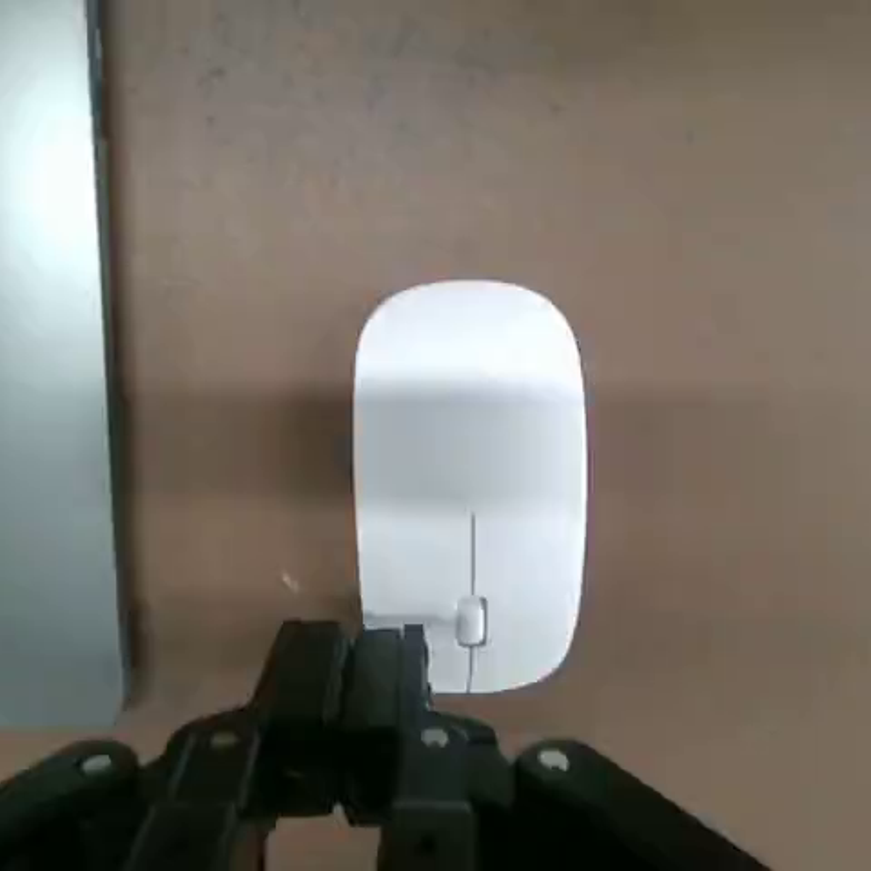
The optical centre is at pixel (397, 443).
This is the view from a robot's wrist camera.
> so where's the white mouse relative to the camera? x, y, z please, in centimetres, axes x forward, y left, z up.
(17.9, -1.9, 1.5)
